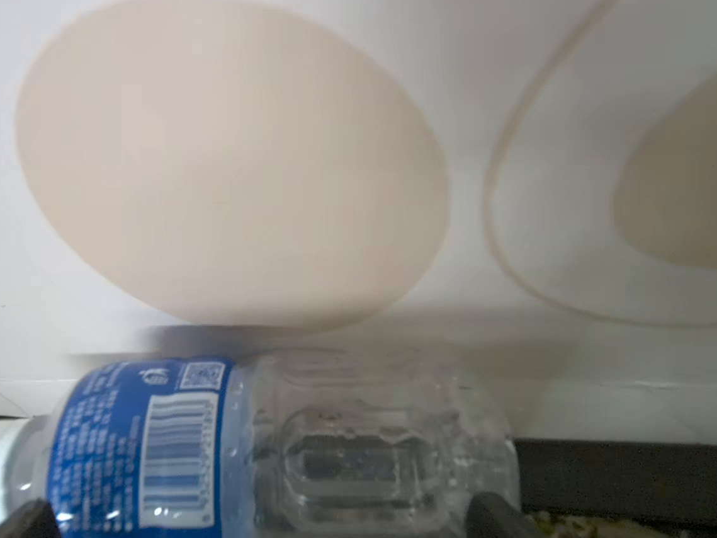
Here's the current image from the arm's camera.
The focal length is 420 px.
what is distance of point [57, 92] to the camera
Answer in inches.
2.8 in, roughly.
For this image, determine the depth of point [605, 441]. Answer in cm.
About 17.1 cm.
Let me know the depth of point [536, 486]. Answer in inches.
Depth: 6.4 in.
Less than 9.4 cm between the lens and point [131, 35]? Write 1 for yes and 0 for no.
1
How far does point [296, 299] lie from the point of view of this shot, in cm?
Around 12.5 cm.
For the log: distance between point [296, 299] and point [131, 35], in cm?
They're about 7.8 cm apart.
